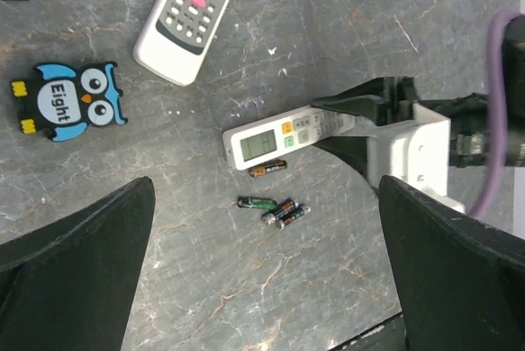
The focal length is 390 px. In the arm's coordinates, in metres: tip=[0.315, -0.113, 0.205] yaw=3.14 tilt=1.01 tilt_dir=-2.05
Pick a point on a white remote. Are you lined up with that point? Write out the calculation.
White remote: at (191, 5)
Spot straight below the gripper: (118, 154)
Offset right in the image ≈ 0.054 m
Offset up in the image ≈ 0.120 m
Image right, in the arm's axes = (cos(yaw), sin(yaw)) = (cos(3.14), sin(3.14)) = (-1.000, 0.002)
Image up, in the arm's axes = (-sin(yaw), cos(yaw)) = (-0.002, -1.000)
Move = offset right × image right + offset up × image up = 0.054 × (-1.000, 0.002) + 0.120 × (-0.002, -1.000) = (-0.054, -0.120) m
New position = tip + move = (0.315, -0.113) + (-0.054, -0.120) = (0.261, -0.233) m
Distance to move = √((-0.054)² + (-0.120)²) = 0.132 m
Lined up (within 0.02 m)? 0.132 ≥ 0.02, so no
